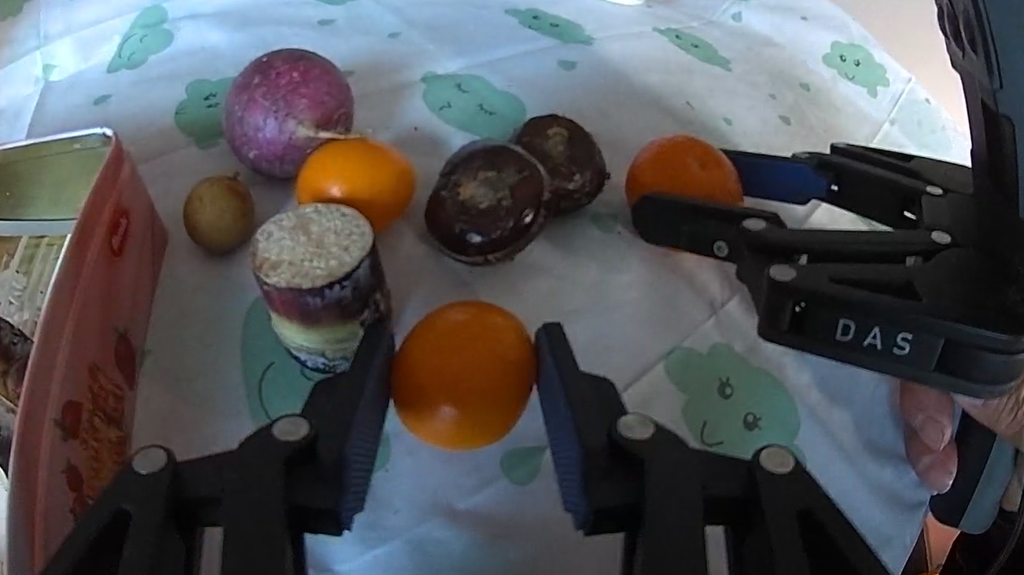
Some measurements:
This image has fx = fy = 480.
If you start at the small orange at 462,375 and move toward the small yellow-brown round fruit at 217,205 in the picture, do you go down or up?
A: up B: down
A: up
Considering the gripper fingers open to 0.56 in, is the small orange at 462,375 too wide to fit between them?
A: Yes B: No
A: Yes
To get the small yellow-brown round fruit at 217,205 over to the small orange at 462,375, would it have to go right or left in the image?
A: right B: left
A: right
